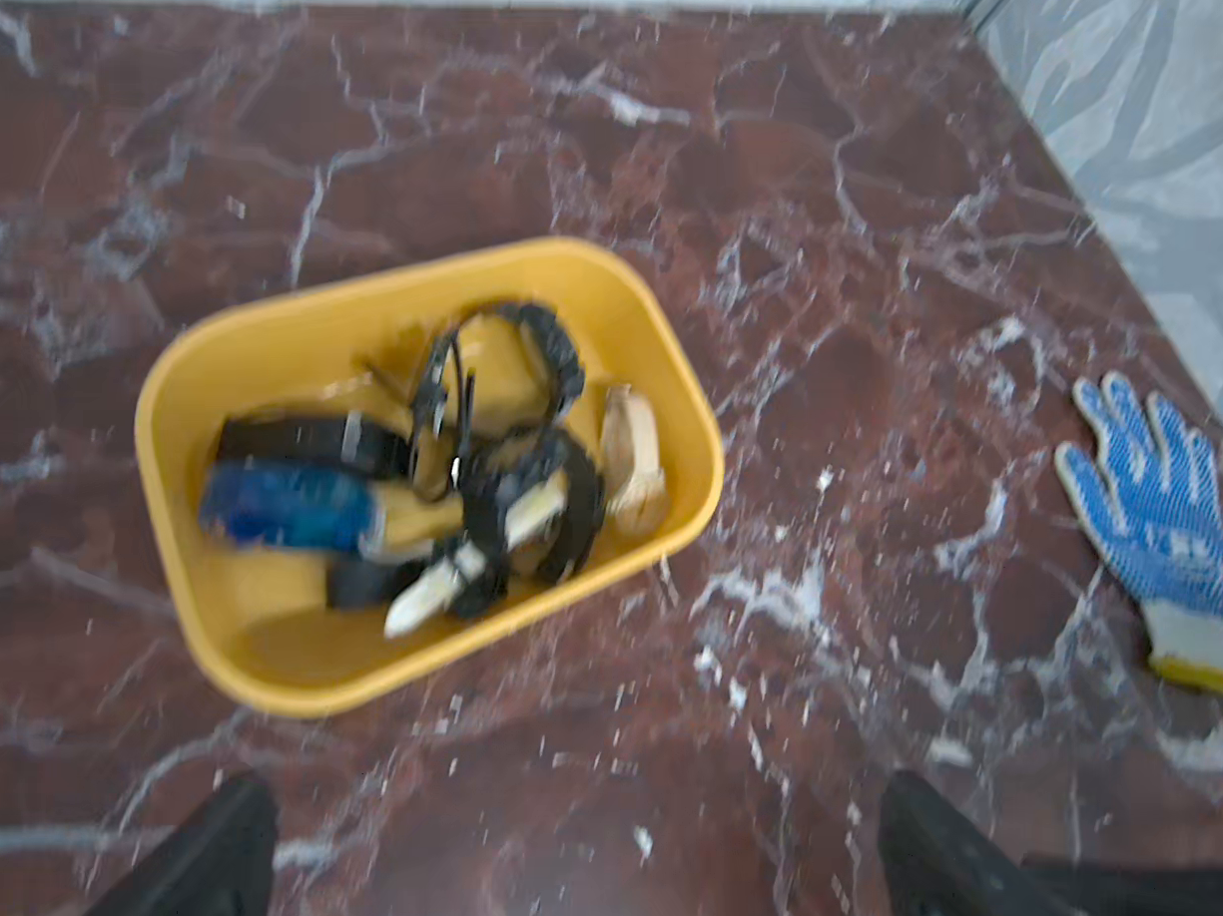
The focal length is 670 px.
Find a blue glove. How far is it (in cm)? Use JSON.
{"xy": [1143, 498], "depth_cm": 49.3}
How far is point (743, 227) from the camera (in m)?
0.493
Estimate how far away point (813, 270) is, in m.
0.495
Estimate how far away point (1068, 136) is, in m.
0.683
